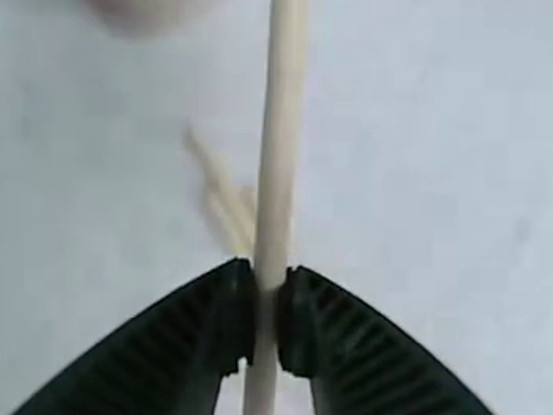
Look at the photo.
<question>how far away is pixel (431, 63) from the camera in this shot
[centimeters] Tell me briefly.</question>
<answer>Somewhere near 28.0 centimetres.</answer>
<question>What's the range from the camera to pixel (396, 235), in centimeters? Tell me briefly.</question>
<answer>Close to 26.5 centimetres.</answer>
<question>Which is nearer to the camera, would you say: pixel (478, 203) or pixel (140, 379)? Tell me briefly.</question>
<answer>Pixel (140, 379), I think.</answer>
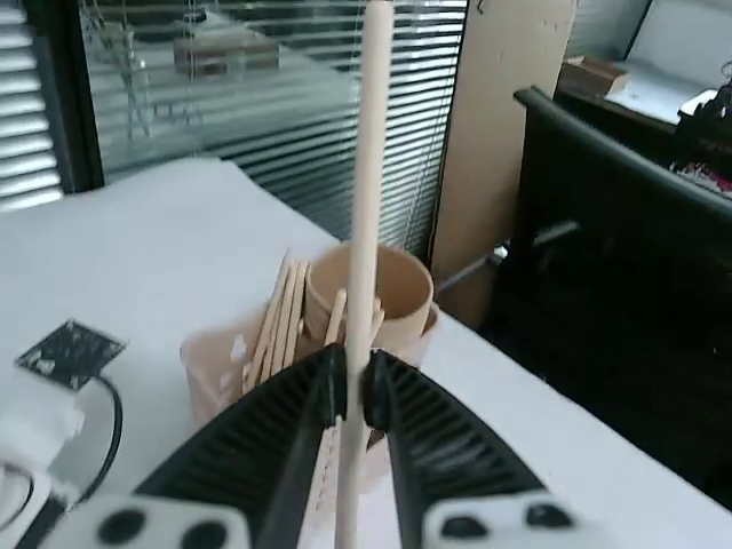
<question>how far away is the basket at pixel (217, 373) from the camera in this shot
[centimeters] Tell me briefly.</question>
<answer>Somewhere near 29.2 centimetres.</answer>
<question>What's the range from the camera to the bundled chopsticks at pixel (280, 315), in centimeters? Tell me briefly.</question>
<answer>Close to 29.5 centimetres.</answer>
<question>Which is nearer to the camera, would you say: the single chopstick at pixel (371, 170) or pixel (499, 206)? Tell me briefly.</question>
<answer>The single chopstick at pixel (371, 170), I think.</answer>
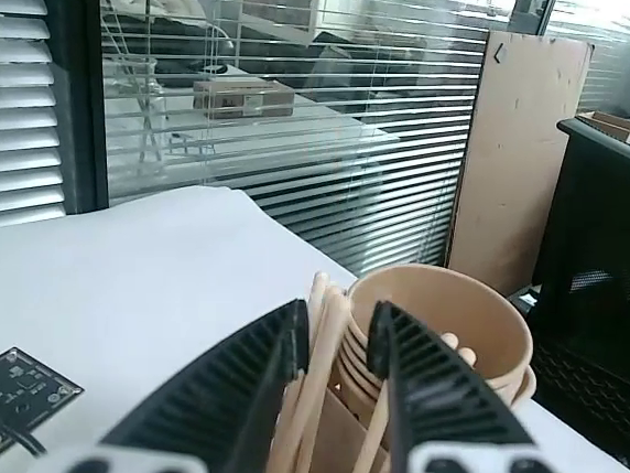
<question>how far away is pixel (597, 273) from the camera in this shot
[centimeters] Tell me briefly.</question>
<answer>Somewhere near 60.5 centimetres.</answer>
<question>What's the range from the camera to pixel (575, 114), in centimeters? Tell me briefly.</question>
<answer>Close to 121.7 centimetres.</answer>
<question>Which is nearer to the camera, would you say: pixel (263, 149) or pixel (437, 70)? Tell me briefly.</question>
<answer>Pixel (263, 149), I think.</answer>
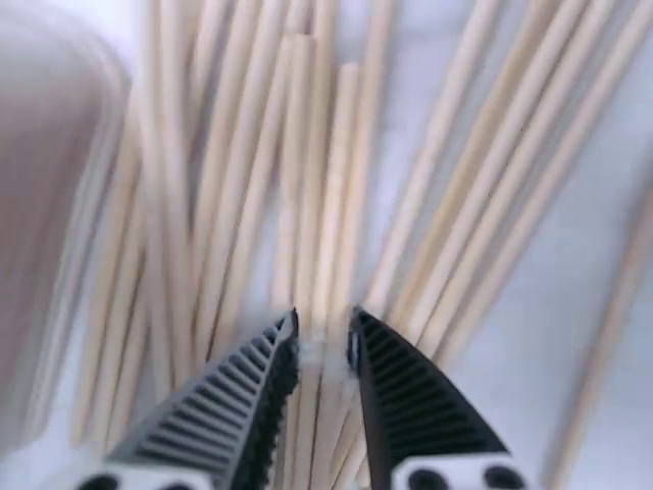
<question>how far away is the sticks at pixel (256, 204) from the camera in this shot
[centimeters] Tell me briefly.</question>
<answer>Somewhere near 12.9 centimetres.</answer>
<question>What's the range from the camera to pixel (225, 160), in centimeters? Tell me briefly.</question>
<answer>Close to 12.7 centimetres.</answer>
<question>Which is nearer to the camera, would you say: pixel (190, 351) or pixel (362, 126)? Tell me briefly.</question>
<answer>Pixel (362, 126), I think.</answer>
